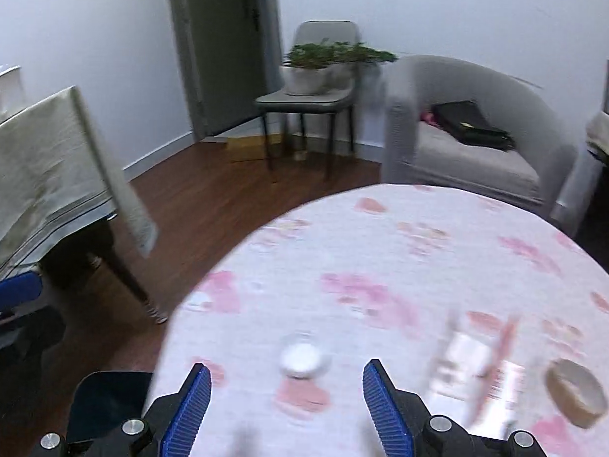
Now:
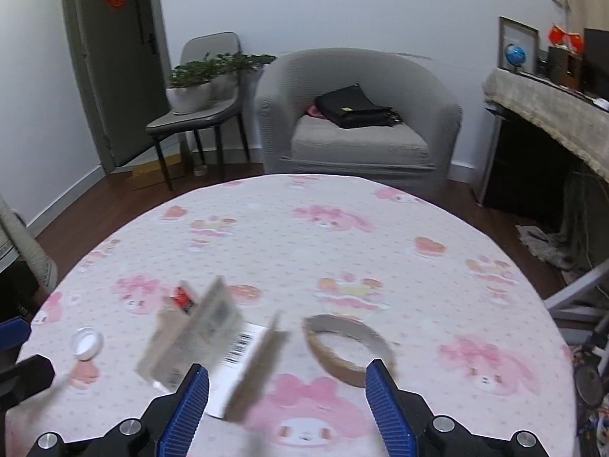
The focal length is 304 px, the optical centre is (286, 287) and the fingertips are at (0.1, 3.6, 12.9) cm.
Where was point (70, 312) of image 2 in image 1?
[255, 303]
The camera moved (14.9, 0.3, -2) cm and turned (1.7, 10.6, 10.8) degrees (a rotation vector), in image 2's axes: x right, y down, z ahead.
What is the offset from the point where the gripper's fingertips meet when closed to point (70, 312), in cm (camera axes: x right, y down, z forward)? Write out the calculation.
Same point in image 1: (255, 303)
Lens distortion: too large to triangulate
Estimated depth ≈ 23.9 cm
Right of the camera ≈ -20.9 cm
Down from the camera ≈ 2.4 cm
From the fingertips = (right, down, depth) - fingertips = (-20.9, 2.4, 23.9) - (0.1, 3.6, 12.9) = (-21.0, -1.2, 11.0) cm
Between the fingers? no
